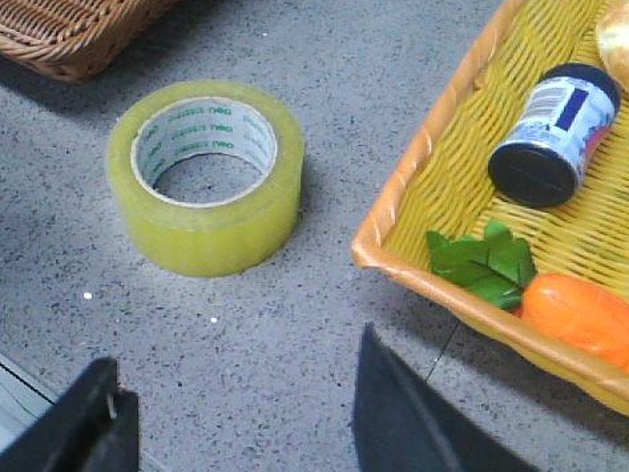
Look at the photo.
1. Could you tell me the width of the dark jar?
4.2 cm, roughly.
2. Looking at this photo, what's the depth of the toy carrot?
It's 29.4 cm away.
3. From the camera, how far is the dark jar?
34.3 cm or so.
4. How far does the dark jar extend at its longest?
I'd put the dark jar at 8.8 cm.
